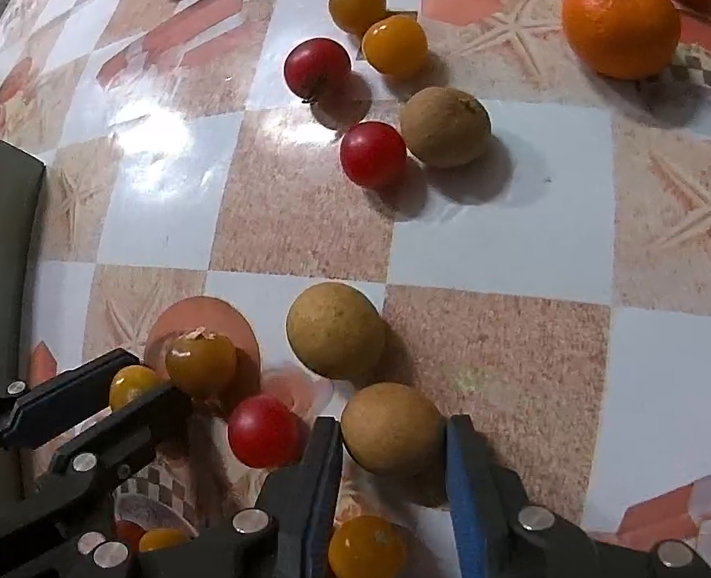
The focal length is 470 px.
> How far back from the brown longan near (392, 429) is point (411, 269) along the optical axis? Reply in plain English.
0.033 metres more distance.
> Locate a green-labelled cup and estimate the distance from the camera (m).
I can't tell, because I don't see any green-labelled cup.
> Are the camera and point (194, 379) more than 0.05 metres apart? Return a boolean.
True
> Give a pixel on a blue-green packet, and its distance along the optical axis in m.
There isn't a blue-green packet in this view.
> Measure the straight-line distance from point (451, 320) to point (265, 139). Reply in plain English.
Roughly 0.093 metres.
